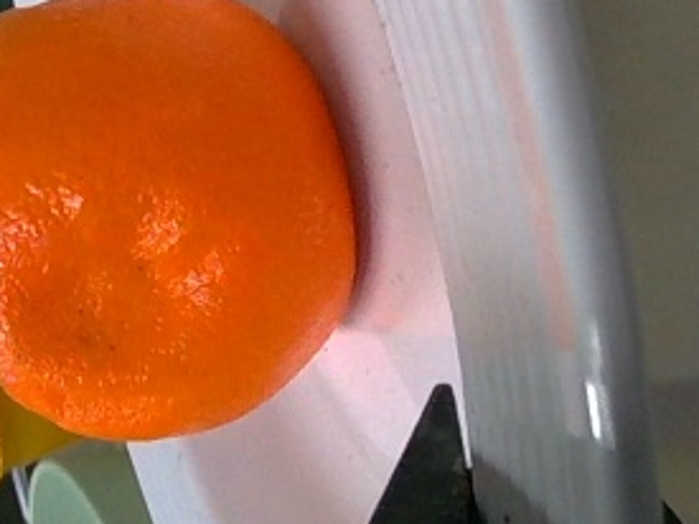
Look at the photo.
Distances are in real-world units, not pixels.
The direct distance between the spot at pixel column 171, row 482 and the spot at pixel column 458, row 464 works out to 13 cm.
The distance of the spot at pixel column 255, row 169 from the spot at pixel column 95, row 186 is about 2 cm.
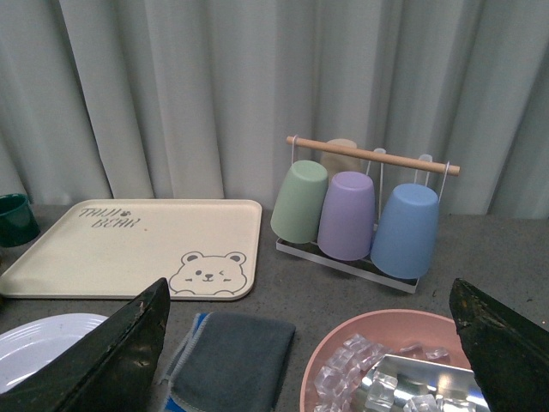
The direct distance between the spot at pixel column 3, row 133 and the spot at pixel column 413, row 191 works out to 73 cm.
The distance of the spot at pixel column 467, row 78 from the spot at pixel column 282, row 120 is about 33 cm.
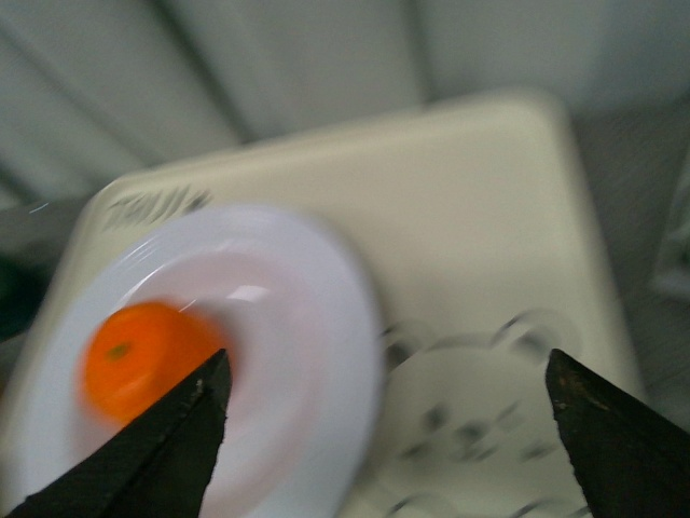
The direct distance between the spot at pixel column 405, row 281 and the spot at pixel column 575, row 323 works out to 9 cm.
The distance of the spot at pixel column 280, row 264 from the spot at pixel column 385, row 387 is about 9 cm.
